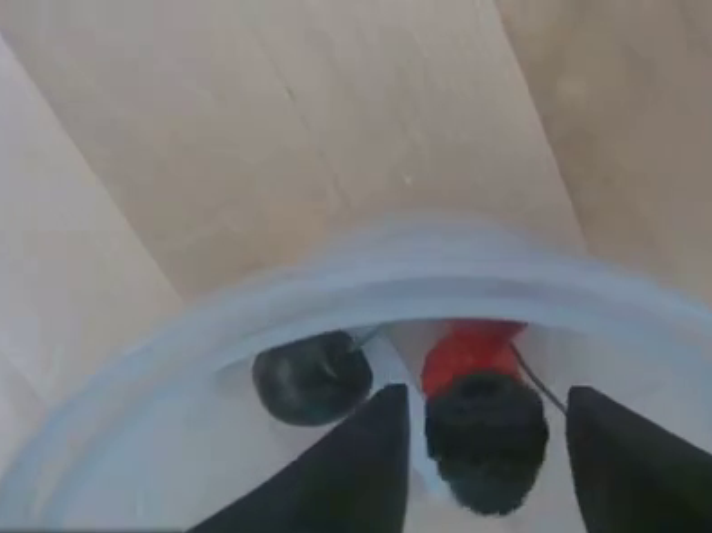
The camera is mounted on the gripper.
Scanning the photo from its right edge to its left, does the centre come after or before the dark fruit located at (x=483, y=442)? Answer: After.
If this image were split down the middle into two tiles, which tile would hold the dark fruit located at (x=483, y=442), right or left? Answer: Right.
